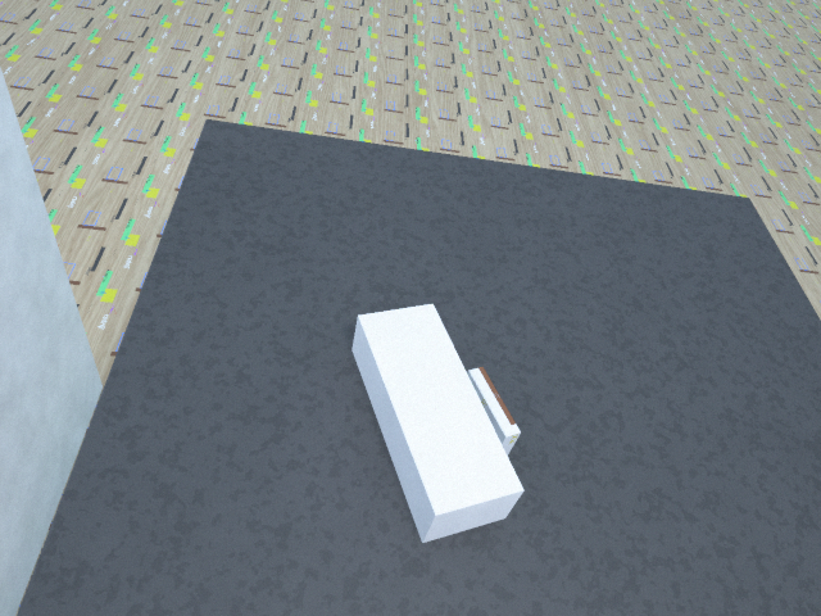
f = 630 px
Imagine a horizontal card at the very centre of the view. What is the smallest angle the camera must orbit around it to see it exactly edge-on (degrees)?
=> 47 degrees
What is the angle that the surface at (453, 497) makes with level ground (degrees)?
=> 0 degrees
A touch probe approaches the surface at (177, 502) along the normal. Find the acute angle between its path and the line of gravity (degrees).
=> 0 degrees
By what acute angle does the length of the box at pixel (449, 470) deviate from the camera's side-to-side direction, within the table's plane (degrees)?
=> 70 degrees
